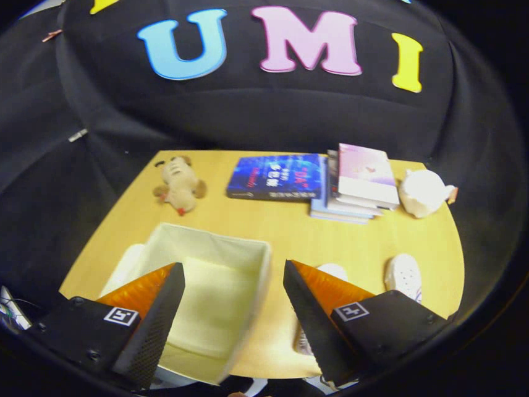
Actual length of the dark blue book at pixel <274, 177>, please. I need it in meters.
close to 0.260 meters
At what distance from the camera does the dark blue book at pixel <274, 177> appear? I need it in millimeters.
The dark blue book at pixel <274, 177> sits about 558 millimeters away.
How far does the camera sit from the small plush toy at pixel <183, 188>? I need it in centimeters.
About 58.2 centimeters from the camera.
